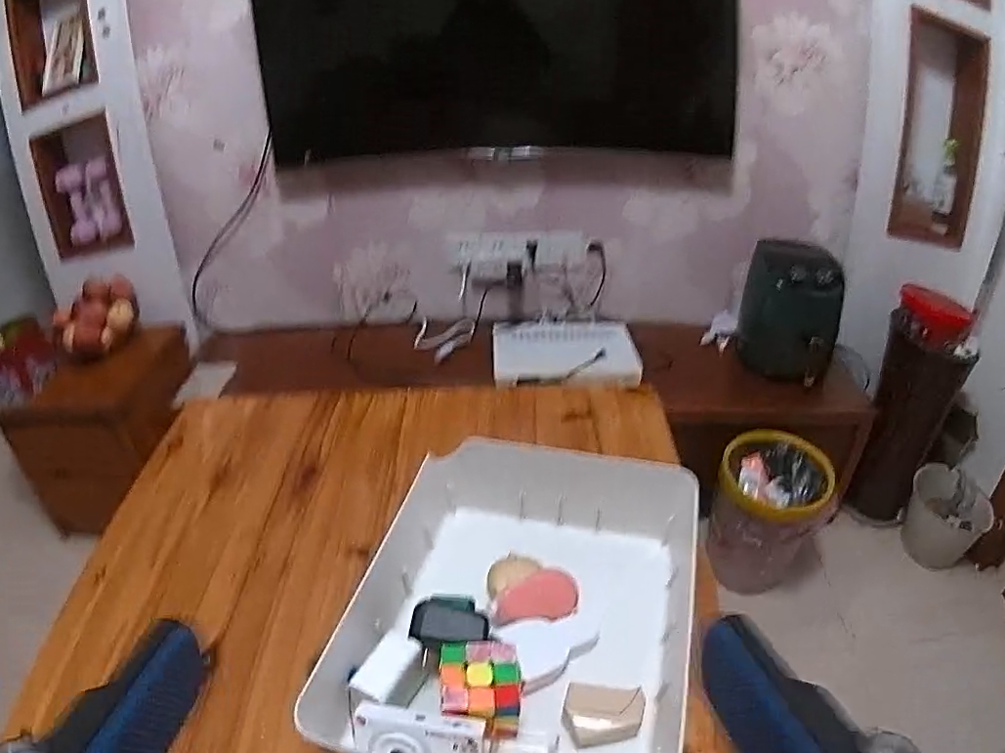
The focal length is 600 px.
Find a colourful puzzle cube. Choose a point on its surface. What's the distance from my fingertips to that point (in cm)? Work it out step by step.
Where the fingertips would meet: pixel (459, 612), depth ≈ 12.9 cm
Colourful puzzle cube: pixel (480, 677), depth ≈ 43.3 cm
Ahead = object depth - fingertip depth = 43.3 - 12.9 = 30.4 cm
Right of the fingertips ≈ 1.8 cm
Down from the fingertips ≈ 13.8 cm
Total distance = sqrt(ahead^2 + right^2 + down^2) = sqrt(30.4^2 + 1.8^2 + 13.8^2) = 33.4 cm
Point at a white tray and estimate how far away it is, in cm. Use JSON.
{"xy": [615, 522], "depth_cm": 56.7}
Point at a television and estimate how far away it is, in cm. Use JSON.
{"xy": [452, 24], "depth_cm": 100.9}
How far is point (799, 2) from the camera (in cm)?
90.5
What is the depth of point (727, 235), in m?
1.29
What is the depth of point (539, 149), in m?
1.17
